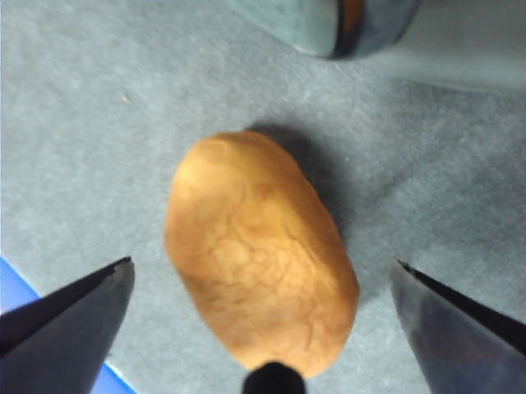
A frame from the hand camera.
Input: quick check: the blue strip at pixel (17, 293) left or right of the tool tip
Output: left
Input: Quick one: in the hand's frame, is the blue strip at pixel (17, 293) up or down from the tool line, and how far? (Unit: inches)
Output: 1.8 inches down
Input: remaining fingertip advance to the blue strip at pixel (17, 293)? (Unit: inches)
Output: about 1.8 inches
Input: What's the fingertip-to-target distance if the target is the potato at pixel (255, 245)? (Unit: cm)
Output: about 1.9 centimeters
